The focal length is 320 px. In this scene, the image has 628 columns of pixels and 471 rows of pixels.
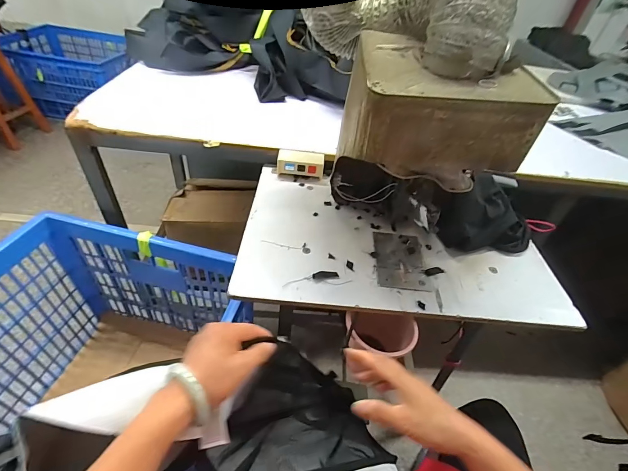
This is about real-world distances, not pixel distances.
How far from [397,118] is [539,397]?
1.149 m

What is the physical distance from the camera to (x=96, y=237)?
0.892 meters

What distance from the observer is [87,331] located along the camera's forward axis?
1103 millimetres

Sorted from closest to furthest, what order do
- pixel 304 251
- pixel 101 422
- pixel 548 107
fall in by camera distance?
pixel 101 422 < pixel 548 107 < pixel 304 251

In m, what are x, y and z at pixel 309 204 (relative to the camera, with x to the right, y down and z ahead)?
(-0.010, -0.068, 0.708)

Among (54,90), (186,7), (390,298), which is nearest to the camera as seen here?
(390,298)

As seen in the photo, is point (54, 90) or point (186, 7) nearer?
point (186, 7)

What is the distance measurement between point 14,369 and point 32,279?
0.251m

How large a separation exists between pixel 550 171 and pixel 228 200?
3.957 ft

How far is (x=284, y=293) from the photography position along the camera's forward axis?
0.533m

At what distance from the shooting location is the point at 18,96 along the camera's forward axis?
5.990ft

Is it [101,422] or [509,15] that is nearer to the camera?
[101,422]

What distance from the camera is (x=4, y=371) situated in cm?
85.3

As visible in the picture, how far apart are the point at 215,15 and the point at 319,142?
0.589 m

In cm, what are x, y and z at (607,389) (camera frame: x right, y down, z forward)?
(109.8, 57.7, 120.9)

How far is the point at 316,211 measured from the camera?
27.38 inches

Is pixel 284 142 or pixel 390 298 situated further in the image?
pixel 284 142

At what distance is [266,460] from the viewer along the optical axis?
424 mm

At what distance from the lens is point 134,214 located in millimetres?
1564

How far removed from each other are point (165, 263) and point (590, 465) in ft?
4.822

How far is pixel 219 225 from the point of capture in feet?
3.991

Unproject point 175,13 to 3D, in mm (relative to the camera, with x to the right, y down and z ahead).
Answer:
(-477, -764, 1111)

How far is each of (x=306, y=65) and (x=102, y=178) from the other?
655 millimetres
